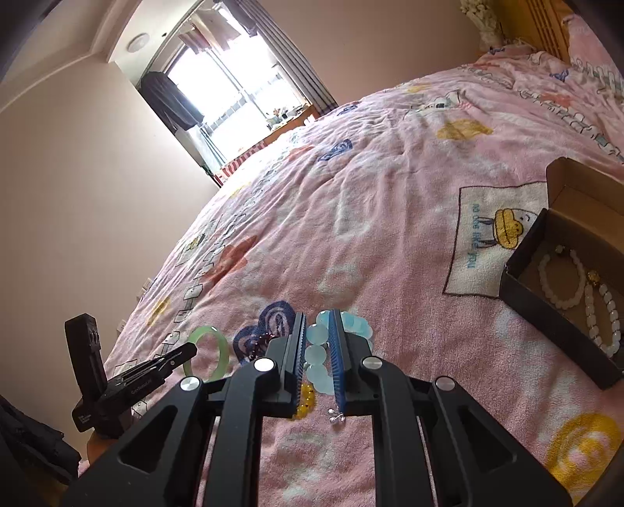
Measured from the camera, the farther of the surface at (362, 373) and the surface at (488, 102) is the surface at (488, 102).
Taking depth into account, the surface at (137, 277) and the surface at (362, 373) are 193.8 cm apart.
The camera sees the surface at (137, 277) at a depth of 145.2 cm.
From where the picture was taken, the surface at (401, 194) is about 34.1 cm away.
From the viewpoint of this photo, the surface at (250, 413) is 5.3 cm away.
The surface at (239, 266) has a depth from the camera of 46.5 cm.
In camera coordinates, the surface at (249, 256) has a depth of 47.1 cm.
